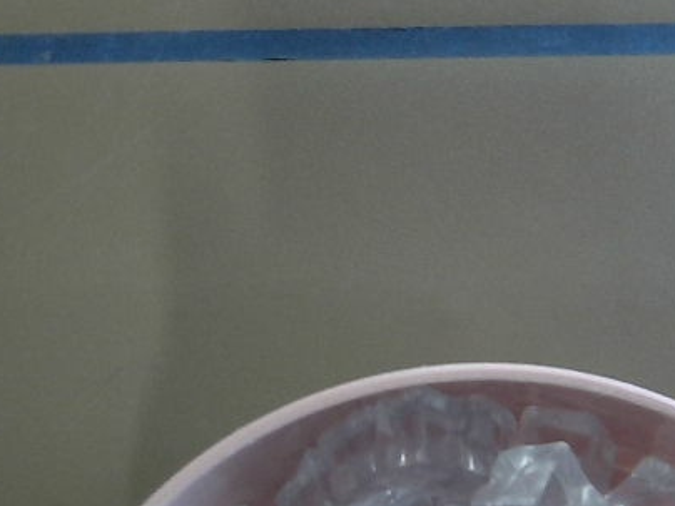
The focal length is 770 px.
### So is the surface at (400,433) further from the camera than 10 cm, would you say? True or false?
True

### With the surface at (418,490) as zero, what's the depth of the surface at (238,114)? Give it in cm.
7.0 cm

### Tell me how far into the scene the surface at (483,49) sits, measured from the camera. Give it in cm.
25.7 cm

